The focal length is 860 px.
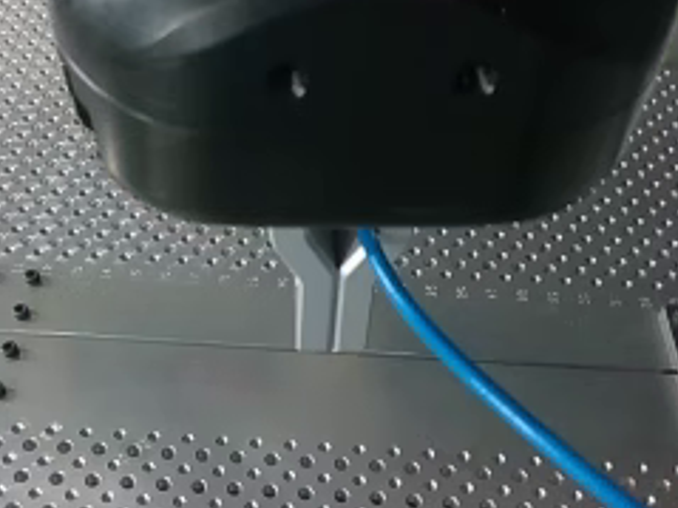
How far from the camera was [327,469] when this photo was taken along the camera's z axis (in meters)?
0.48

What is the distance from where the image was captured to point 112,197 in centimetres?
62.1

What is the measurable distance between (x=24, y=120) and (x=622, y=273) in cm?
46.0

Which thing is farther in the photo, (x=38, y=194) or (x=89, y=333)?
(x=38, y=194)

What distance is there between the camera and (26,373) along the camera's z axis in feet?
1.68

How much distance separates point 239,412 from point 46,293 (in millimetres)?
158

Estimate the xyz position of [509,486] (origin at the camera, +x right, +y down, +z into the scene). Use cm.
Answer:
(9.5, 13.1, 48.7)

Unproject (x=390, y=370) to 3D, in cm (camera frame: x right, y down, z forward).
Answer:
(3.2, 7.2, 53.4)

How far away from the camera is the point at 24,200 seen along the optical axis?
0.61 m

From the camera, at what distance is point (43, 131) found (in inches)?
26.10

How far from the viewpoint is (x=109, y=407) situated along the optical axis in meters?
0.50

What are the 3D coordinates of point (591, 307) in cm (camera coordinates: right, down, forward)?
(16.5, 3.6, 58.2)

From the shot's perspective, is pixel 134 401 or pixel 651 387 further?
pixel 651 387

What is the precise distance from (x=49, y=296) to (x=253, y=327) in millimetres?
137

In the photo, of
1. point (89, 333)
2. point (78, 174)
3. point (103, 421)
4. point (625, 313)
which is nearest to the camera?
point (103, 421)

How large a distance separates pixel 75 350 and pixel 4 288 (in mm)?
74

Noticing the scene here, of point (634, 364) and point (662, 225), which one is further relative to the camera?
point (662, 225)

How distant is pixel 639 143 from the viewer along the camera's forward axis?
2.295 feet

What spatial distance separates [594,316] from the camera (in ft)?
1.89

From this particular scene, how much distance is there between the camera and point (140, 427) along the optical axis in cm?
49.2

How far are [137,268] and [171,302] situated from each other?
0.04 meters

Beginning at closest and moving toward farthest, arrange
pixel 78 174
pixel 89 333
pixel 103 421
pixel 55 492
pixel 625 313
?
pixel 55 492, pixel 103 421, pixel 89 333, pixel 625 313, pixel 78 174
